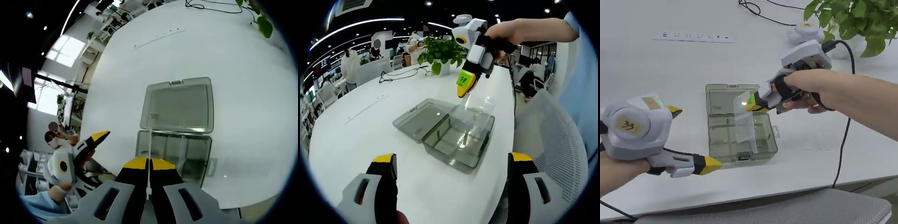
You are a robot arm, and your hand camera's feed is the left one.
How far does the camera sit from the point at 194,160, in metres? I'd estimate 0.181 metres.
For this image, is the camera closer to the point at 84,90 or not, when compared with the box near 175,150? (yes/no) no
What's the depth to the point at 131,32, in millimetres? 498 millimetres, roughly.
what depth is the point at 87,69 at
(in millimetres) The point at 87,69 sits about 3695 millimetres away.
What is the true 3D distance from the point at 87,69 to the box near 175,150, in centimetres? Roughly 513.2 centimetres.
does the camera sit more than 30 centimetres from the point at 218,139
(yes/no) no
